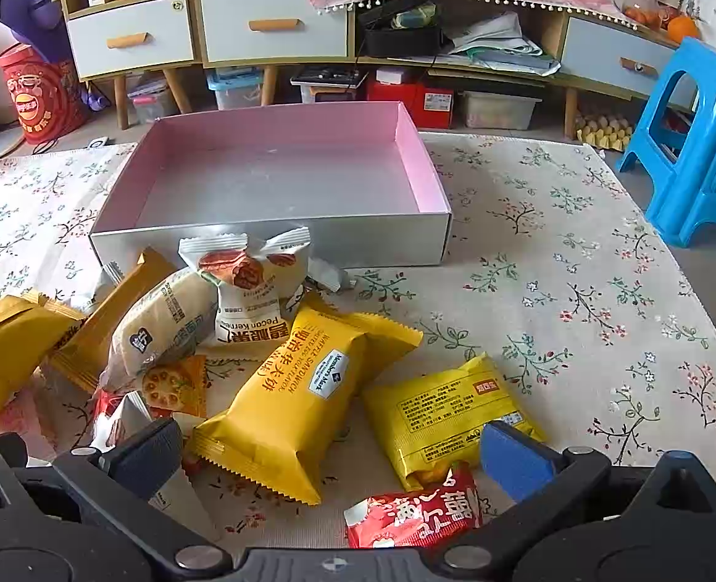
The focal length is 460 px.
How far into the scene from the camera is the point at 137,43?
973 mm

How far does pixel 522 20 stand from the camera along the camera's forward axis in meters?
1.056

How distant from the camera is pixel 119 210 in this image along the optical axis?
327 mm

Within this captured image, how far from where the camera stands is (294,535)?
0.195 m

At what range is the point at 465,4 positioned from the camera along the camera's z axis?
1007 mm

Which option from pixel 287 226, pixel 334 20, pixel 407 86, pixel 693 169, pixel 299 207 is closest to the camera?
pixel 287 226

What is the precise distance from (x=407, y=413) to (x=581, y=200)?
0.314 meters

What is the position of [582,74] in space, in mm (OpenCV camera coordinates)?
(608, -587, 1031)

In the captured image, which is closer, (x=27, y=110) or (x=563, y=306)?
(x=563, y=306)

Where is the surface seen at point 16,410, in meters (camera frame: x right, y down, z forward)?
(-0.200, 0.068, 0.208)

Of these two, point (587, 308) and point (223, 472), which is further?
point (587, 308)

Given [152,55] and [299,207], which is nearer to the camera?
[299,207]

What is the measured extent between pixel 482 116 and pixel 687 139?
0.571 metres

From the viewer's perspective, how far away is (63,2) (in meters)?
0.870

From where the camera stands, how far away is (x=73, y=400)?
24.4 cm

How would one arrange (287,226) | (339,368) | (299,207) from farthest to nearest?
(299,207)
(287,226)
(339,368)

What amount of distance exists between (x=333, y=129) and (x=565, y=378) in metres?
0.324

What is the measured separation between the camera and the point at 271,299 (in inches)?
9.78

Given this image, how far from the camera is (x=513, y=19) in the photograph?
1005mm

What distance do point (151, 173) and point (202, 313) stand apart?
208mm

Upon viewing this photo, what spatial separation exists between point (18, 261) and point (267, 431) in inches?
12.51

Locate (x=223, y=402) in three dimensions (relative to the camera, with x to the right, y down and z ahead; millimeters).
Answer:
(-75, 62, 245)

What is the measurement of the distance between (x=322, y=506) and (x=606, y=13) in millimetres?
1266
